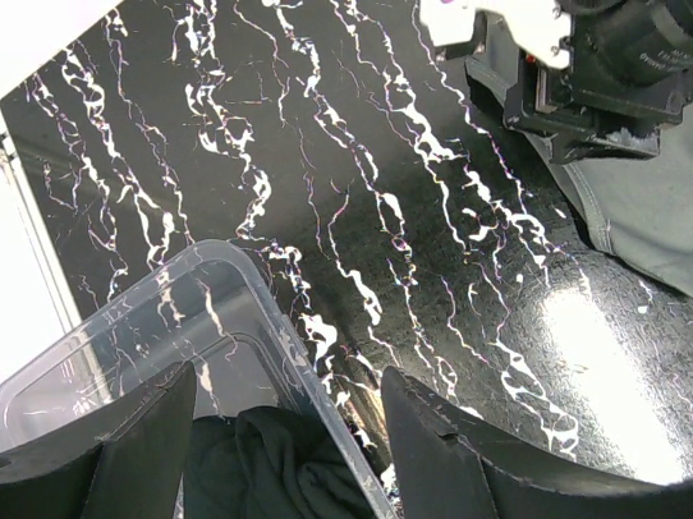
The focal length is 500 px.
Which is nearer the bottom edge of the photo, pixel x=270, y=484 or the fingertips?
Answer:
pixel x=270, y=484
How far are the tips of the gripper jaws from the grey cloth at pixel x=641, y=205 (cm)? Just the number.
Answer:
36.4
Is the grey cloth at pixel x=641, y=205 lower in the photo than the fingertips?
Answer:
no
